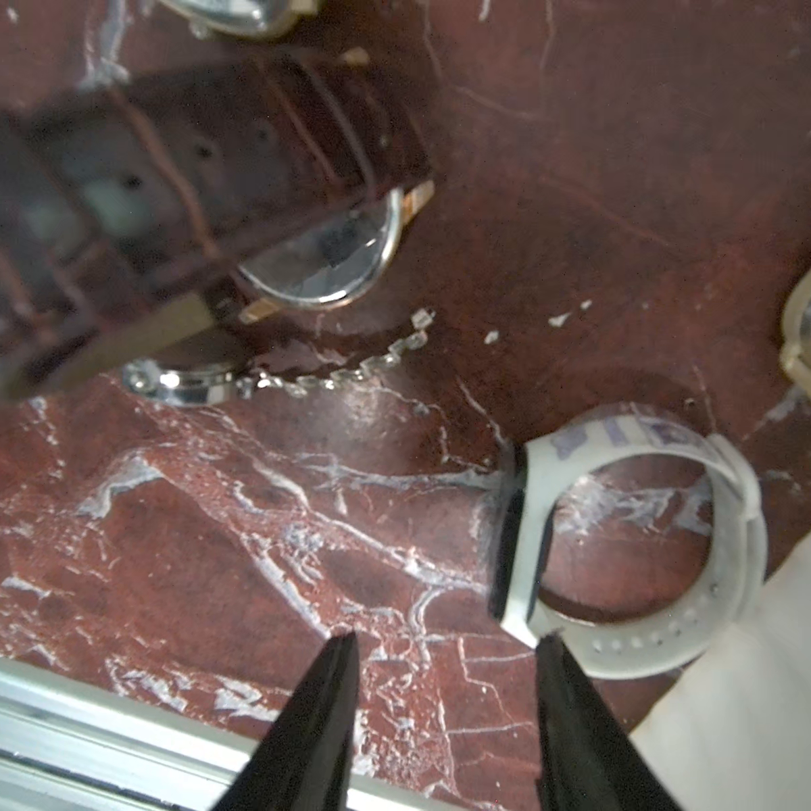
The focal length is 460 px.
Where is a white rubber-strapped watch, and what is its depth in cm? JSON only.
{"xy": [634, 649], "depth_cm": 12.6}
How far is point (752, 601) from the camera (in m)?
0.115
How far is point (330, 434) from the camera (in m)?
0.117
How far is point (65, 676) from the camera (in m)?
0.160
